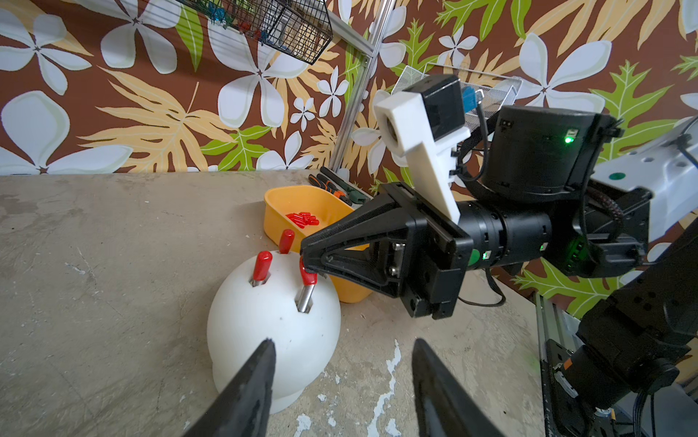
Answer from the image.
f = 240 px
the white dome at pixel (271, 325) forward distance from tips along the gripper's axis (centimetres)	6.0
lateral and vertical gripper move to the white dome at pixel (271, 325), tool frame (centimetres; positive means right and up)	(-5.3, -5.7)
